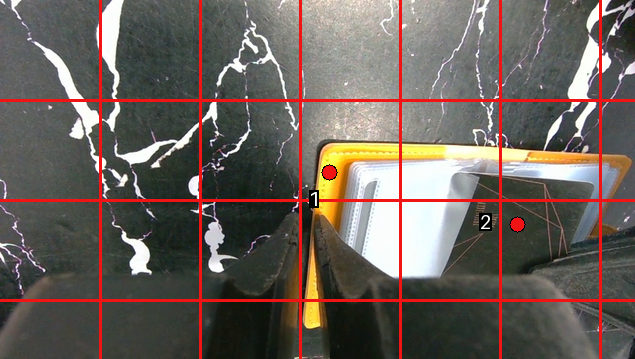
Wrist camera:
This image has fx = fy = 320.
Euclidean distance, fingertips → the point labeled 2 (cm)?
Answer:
My estimate: 9.6cm.
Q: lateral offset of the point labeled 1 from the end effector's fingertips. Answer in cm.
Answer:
Approximately 1.0cm right.
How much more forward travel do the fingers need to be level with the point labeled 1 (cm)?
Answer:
Close to 1.1cm.
